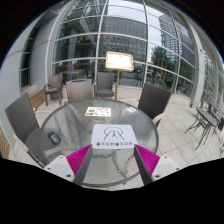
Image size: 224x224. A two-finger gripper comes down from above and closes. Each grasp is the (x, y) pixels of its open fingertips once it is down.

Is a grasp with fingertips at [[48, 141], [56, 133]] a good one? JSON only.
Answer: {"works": true}

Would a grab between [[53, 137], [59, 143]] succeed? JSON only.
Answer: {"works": false, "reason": "finger_hits_object"}

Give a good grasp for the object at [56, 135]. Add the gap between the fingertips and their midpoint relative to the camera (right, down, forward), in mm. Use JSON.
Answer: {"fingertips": [[48, 141], [56, 133]], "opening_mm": 82, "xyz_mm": [-370, 161, 432]}

